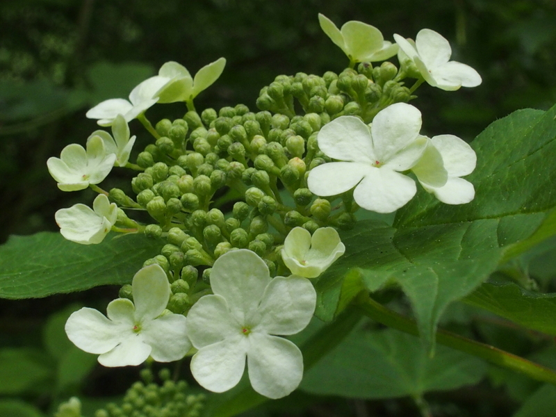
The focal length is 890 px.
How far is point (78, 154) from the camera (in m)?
0.14
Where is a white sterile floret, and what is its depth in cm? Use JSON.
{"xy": [249, 326], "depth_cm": 11.4}
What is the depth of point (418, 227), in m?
0.13
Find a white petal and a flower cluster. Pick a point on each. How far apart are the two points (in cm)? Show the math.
White petal: pixel (240, 281), depth: about 11.4 cm
Flower cluster: pixel (270, 195), depth: about 12.9 cm
Gap across the image: about 1.2 cm
Depth gap = 12.9 - 11.4 = 1.5 cm
Distance = sqrt(gap across the image^2 + depth gap^2) = sqrt(1.2^2 + 1.5^2) = 1.9 cm
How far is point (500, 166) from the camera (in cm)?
12.5
